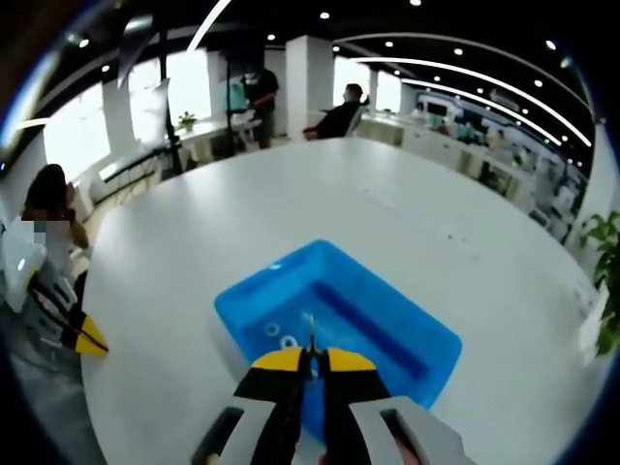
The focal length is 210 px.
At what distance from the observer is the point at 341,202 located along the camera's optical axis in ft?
1.248

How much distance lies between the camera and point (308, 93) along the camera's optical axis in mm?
2819

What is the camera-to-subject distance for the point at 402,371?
0.492 ft

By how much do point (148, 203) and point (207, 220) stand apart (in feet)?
0.837

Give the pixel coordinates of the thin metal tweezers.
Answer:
(311, 334)

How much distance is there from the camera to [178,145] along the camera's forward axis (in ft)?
2.015

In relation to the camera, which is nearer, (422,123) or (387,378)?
(387,378)

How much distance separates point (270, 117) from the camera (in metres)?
1.993

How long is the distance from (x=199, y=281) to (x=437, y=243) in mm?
359

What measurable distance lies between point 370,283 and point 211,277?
0.187 meters

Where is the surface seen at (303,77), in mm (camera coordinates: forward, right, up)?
(2580, -149, 2863)

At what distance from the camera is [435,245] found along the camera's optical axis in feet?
0.955

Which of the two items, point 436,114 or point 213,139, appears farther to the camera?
point 436,114

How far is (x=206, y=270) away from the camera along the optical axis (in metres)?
0.241

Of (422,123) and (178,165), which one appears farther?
(422,123)

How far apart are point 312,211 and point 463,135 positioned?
493.7 centimetres

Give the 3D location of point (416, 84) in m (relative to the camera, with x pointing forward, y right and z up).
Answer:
(3.564, 2.687, 4.217)

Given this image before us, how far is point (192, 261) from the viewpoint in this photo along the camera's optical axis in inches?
9.99
